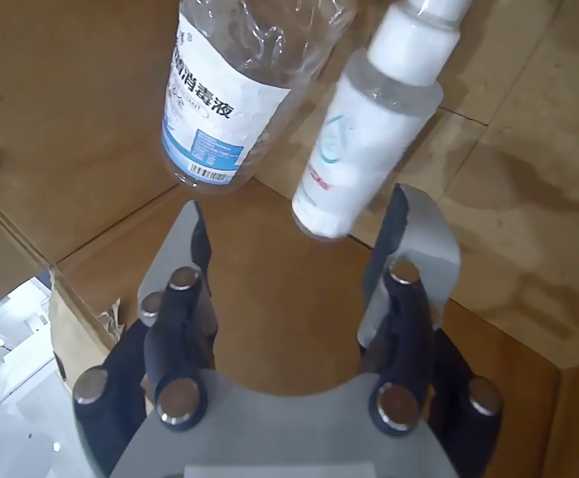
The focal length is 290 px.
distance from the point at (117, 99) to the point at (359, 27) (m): 0.139
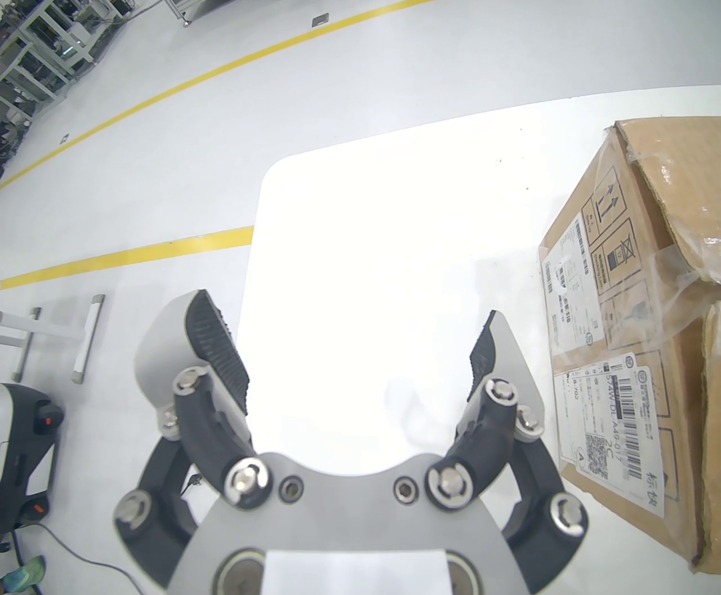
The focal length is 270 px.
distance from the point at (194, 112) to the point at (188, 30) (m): 1.396
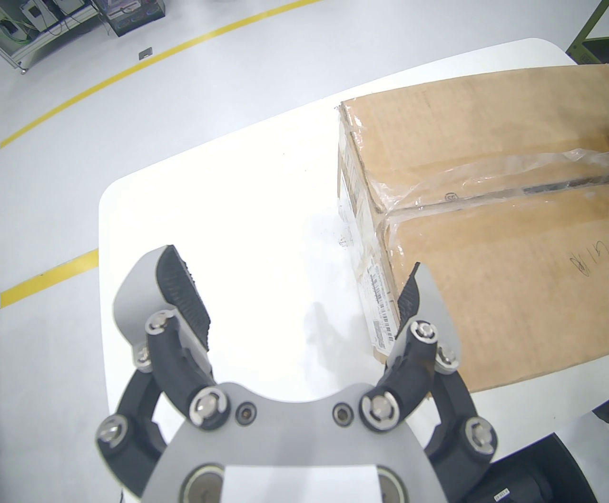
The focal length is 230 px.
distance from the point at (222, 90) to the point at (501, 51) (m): 1.471
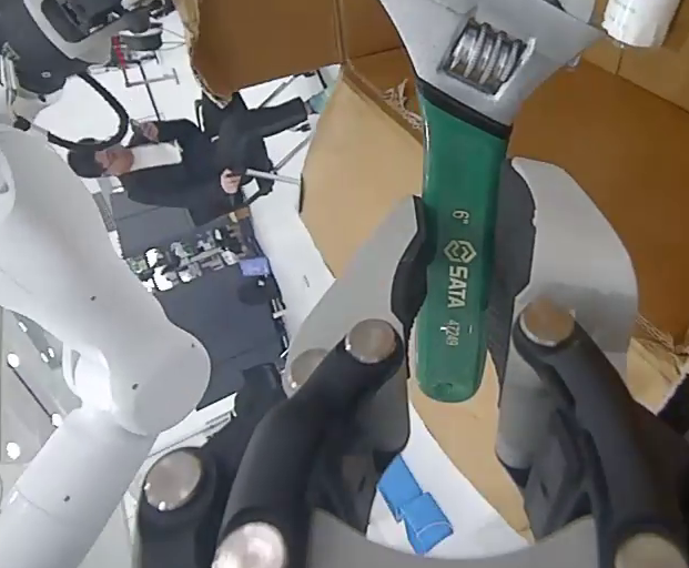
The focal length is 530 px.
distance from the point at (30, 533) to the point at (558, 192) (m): 0.595
